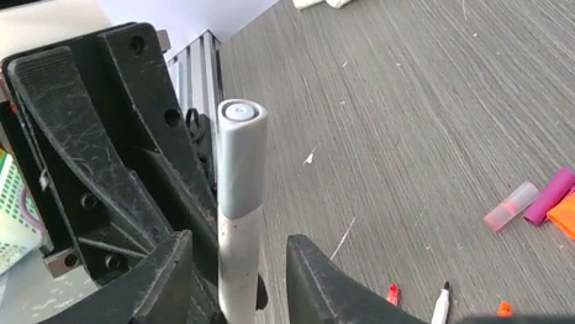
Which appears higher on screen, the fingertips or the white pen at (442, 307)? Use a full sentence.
In the photo, the fingertips appear higher than the white pen at (442, 307).
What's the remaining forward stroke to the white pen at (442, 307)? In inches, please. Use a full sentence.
The remaining forward travel before the fingers are even with the white pen at (442, 307) is 2.5in.
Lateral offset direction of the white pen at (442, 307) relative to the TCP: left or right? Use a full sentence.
To bring the tool in line with the white pen at (442, 307), nudge it right.
